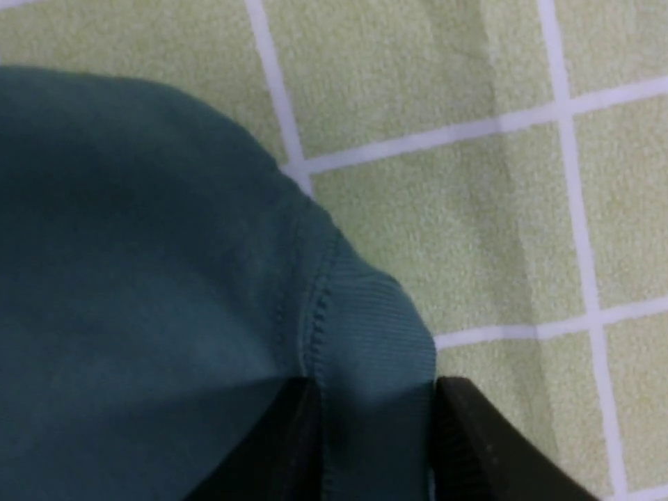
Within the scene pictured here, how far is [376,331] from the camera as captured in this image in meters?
0.109

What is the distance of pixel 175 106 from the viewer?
4.14 inches

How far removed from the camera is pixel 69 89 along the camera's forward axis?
10.4 cm

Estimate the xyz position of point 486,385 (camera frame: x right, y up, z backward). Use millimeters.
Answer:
(29, -26, -119)

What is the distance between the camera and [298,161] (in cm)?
10.9

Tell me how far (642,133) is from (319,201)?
0.184 ft

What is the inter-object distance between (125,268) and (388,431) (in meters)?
0.054

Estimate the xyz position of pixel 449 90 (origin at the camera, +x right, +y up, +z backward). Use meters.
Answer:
(0.019, 0.027, -0.105)

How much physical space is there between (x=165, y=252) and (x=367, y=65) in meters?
0.046

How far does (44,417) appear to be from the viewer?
11.3 cm

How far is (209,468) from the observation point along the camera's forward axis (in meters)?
0.116

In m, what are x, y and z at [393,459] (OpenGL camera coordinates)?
(0.011, -0.037, -0.111)

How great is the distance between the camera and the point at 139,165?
0.105 m

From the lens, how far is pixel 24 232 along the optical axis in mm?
108

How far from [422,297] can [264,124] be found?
42 mm

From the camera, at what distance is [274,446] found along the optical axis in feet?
0.292

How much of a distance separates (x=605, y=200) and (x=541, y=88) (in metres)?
0.023

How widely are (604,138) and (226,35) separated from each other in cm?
6.5
